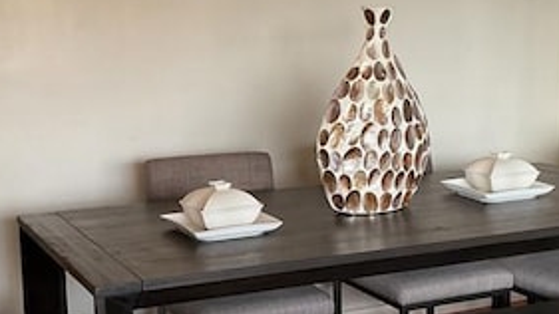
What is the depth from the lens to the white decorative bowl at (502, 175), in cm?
318.9
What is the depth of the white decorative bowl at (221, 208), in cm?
276.8
